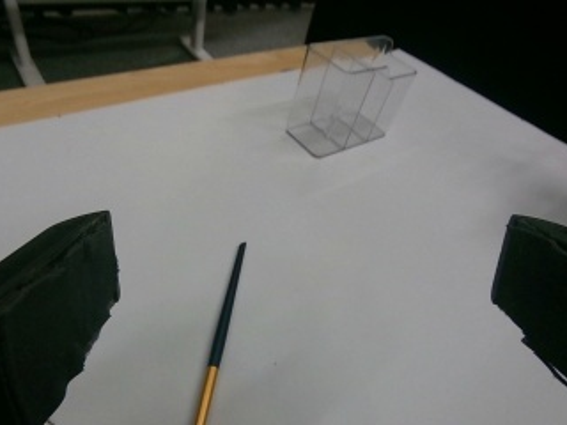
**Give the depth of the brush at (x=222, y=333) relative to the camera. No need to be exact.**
25 centimetres

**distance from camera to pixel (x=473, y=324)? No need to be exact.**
31 centimetres

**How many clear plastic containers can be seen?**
There is one clear plastic container.

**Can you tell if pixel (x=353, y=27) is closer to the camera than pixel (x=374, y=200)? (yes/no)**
no

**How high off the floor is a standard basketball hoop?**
10 feet (about 3.05 metres)

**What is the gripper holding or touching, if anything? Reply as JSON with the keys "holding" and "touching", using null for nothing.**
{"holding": null, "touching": null}

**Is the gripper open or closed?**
The gripper is open.

